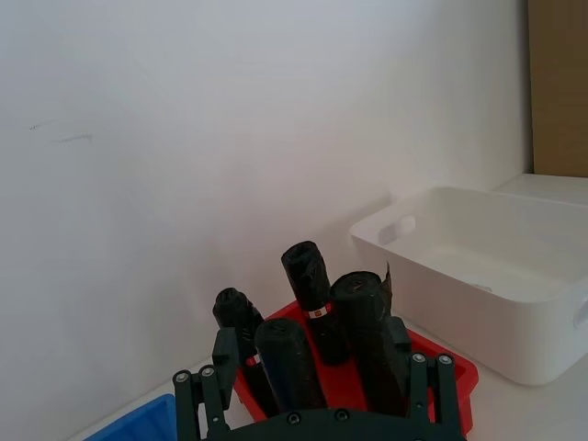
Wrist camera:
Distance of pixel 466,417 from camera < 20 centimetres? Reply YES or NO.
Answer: NO
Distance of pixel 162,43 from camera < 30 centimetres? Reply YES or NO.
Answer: NO
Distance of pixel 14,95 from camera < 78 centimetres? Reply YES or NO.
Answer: YES
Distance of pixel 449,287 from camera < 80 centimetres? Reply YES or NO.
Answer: YES
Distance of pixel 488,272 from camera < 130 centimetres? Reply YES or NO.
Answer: YES
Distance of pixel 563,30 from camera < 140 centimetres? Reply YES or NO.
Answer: YES
